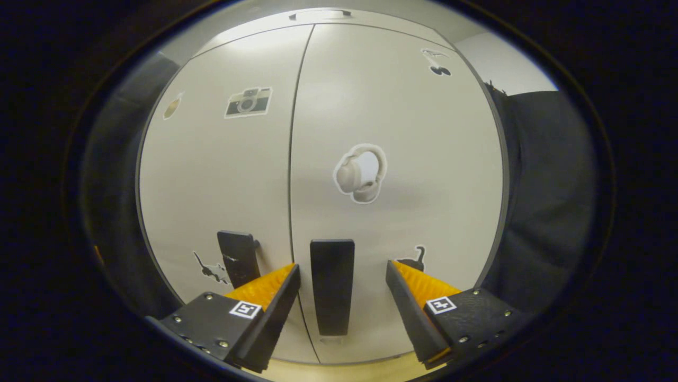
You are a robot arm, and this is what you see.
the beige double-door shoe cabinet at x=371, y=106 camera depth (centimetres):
12.6
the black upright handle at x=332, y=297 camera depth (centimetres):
13.6
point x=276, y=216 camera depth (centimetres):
12.9
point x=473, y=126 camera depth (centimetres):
13.7
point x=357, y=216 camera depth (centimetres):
13.3
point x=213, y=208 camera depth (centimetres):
12.3
